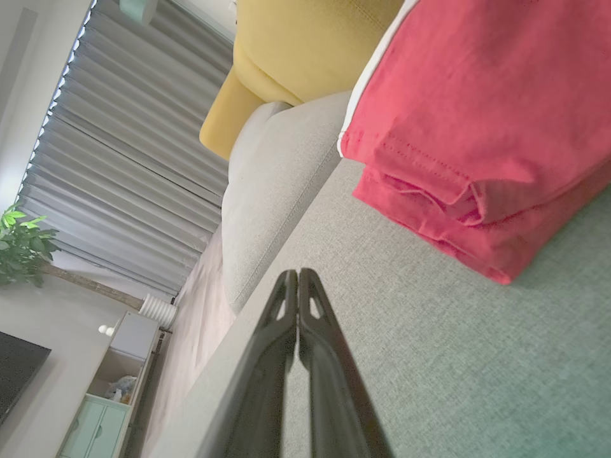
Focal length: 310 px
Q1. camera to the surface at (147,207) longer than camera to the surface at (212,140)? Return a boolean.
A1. True

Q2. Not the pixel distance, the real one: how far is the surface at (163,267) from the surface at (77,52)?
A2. About 2.36 metres.

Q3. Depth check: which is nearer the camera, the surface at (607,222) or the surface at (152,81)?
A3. The surface at (607,222).

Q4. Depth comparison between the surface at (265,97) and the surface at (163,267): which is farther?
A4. The surface at (163,267).

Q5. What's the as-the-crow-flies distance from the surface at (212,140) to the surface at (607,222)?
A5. About 2.95 metres.

